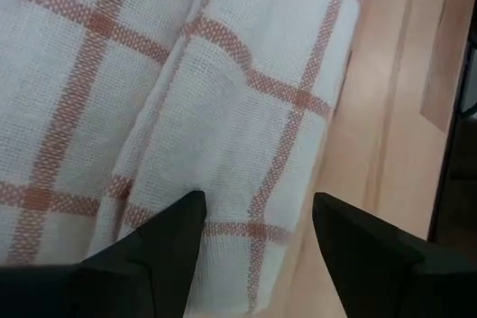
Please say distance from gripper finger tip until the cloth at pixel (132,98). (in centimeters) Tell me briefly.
6.1 cm in a straight line.
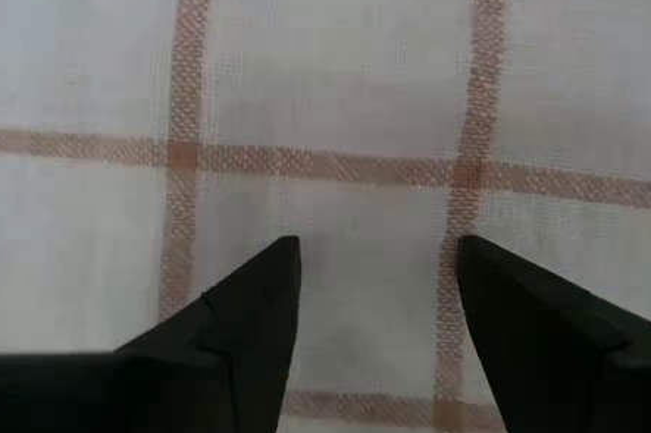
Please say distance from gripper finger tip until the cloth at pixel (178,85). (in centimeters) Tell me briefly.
6.5 cm in a straight line.
